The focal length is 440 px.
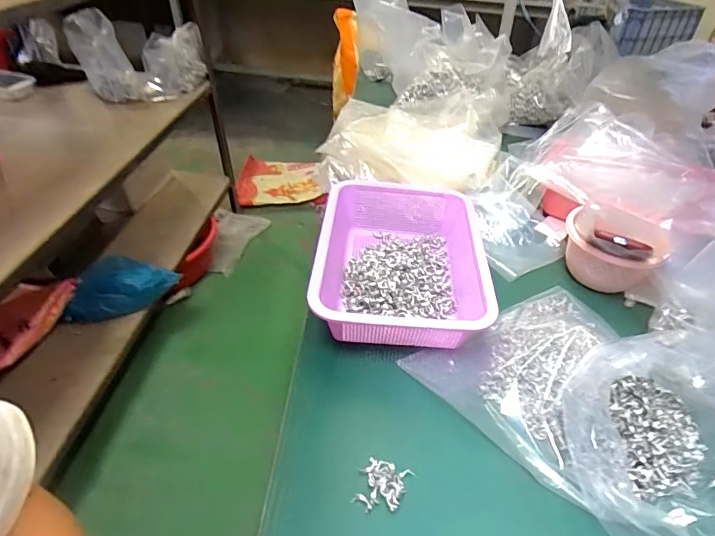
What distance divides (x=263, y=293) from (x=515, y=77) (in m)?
1.086

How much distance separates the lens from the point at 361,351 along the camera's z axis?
55.9cm

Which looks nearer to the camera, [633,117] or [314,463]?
[314,463]

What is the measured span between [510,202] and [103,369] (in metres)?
1.054

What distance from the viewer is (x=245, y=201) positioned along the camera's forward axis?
2042 mm

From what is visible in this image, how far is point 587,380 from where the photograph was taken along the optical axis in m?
0.402

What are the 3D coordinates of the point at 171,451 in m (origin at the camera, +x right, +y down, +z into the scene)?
(-0.489, 0.490, 1.235)

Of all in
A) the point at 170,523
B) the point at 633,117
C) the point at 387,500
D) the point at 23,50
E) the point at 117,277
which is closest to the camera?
the point at 387,500

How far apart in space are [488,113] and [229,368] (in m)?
1.079

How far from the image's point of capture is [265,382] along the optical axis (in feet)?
4.729

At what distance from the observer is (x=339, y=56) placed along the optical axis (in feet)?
5.349

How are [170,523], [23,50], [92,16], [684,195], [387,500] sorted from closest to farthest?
1. [387,500]
2. [684,195]
3. [170,523]
4. [92,16]
5. [23,50]

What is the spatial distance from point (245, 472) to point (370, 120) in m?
0.983

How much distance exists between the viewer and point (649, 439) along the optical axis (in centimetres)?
43.4

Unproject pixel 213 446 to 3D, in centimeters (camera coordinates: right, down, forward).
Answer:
(-39.3, 49.6, 127.8)

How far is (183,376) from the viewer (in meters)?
1.410

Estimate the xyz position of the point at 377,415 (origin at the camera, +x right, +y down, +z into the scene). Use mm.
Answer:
(24, 163, 490)

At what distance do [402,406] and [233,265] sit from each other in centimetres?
128.8

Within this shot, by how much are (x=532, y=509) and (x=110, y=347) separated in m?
1.124

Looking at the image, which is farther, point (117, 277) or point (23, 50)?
point (23, 50)

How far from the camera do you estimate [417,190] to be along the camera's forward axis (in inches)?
28.20

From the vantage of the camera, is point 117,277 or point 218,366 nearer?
point 117,277

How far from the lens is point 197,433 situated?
1.296 m
